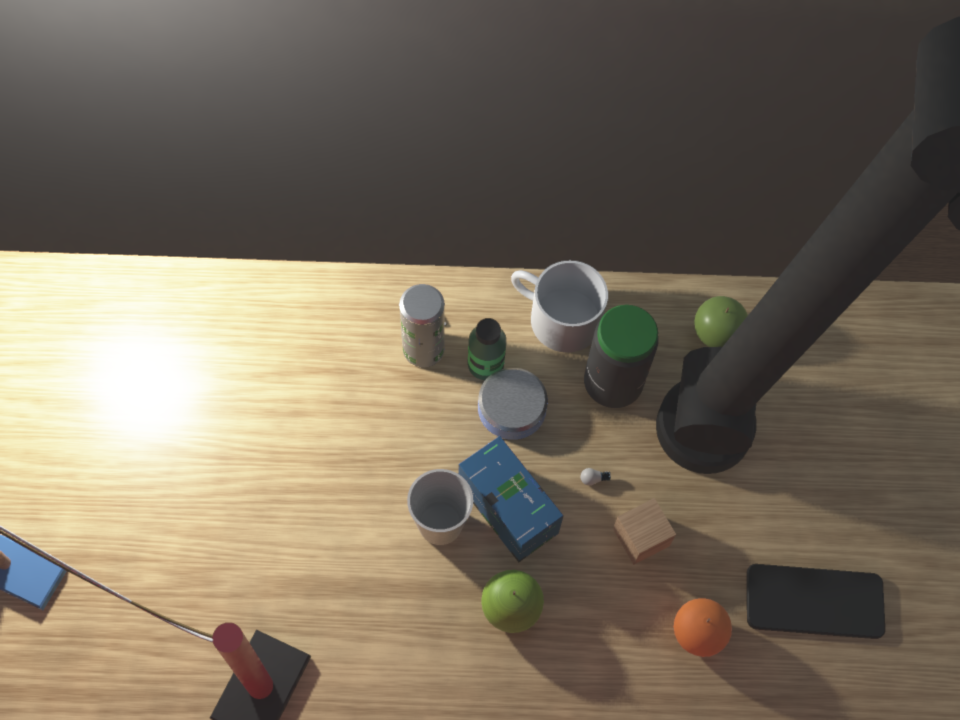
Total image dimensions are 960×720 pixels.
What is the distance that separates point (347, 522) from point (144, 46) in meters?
0.70

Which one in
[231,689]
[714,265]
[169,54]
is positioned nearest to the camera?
[231,689]

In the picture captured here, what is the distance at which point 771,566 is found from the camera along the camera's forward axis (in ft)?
5.19

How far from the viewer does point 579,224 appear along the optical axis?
7.171ft

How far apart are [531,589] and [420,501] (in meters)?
0.17

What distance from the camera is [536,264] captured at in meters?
2.31

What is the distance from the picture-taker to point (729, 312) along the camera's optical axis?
65.26 inches

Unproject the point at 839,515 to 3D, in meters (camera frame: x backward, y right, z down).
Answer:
(-1.620, 0.435, 0.188)

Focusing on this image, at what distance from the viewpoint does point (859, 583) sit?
157.8 centimetres

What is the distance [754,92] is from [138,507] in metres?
0.99

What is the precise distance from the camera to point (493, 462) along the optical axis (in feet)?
5.11

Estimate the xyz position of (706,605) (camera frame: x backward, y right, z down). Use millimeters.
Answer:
(-1514, 256, 277)

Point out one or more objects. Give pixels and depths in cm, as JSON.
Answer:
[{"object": "jar", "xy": [621, 356], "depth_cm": 153.3}, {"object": "cup", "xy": [440, 505], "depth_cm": 160.8}]

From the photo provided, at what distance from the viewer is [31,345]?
1683mm

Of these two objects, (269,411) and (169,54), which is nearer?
(269,411)

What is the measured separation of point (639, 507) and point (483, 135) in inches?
25.98

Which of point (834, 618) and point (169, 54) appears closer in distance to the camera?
point (834, 618)

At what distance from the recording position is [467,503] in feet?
5.06
